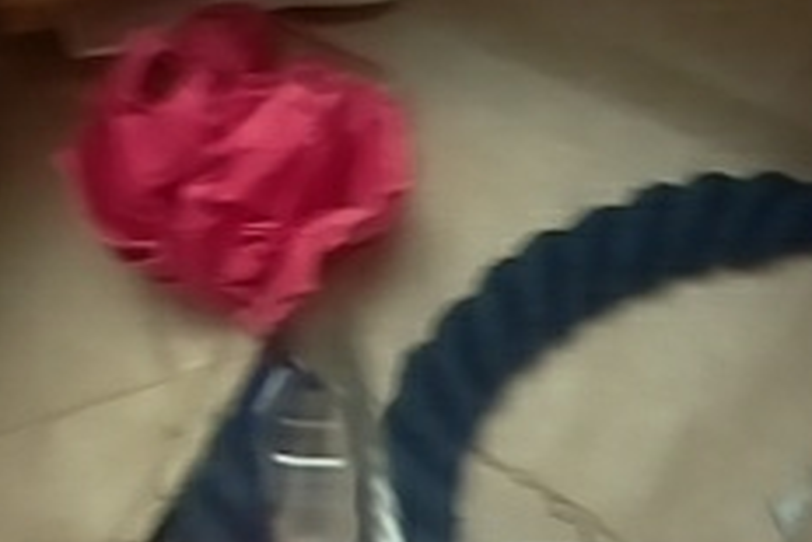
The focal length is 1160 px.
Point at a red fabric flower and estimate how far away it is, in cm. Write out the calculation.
Location: (225, 166)
Opposite edges: (102, 77), (358, 242)
Size in the image = √((358 - 102)² + (242 - 77)²) = 305 px
Real size ≈ 4.6 cm
Depth = focal length × real size / size in the image = 1160 × 4.6 / 305 = 17.5 cm
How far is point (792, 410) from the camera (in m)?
0.205
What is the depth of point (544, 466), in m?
0.210
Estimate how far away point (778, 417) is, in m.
0.205
